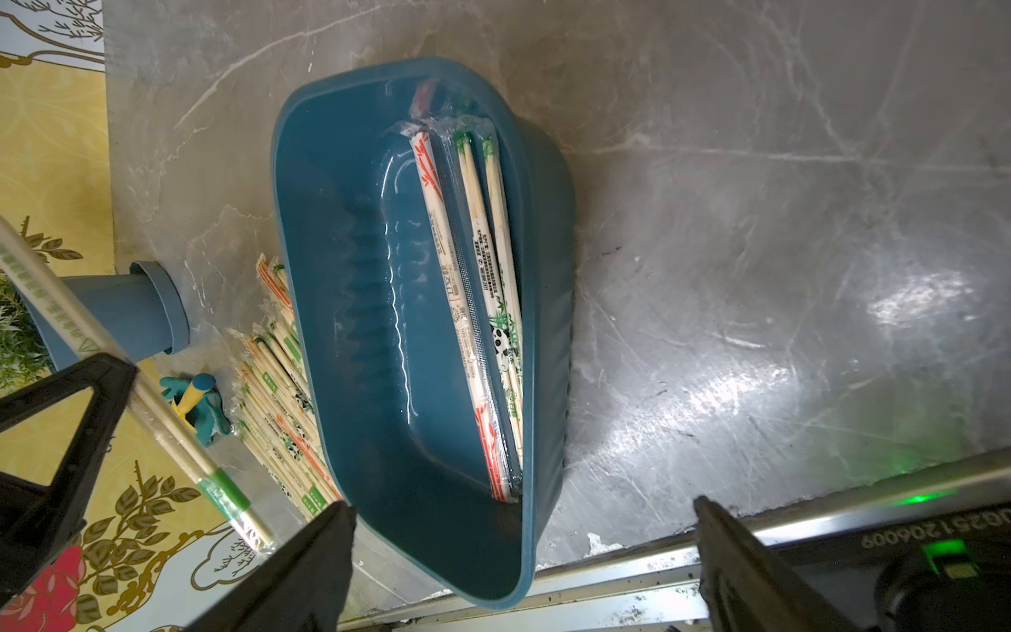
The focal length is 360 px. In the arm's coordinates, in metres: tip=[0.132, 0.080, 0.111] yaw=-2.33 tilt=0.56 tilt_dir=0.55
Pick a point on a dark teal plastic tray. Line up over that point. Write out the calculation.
Dark teal plastic tray: at (395, 413)
Going straight down, the gripper lands at: (623, 360)
Offset right in the picture ~ -0.160 m
Offset up in the picture ~ -0.073 m
Picture right, in the arm's axes = (cos(yaw), sin(yaw)) = (cos(-2.33), sin(-2.33)) = (-0.688, -0.725)
Picture up, in the arm's axes = (-sin(yaw), cos(yaw)) = (0.725, -0.688)
Move = offset right * picture right + offset up * picture up = -0.160 * (-0.688, -0.725) + (-0.073) * (0.725, -0.688) = (0.057, 0.166) m
Target = tip + move = (0.132, 0.080) + (0.057, 0.166) = (0.189, 0.246) m
Distance to move = sqrt(0.057**2 + 0.166**2) = 0.176 m
Lined up to begin with (within 0.02 m)? 0.176 >= 0.02, so no
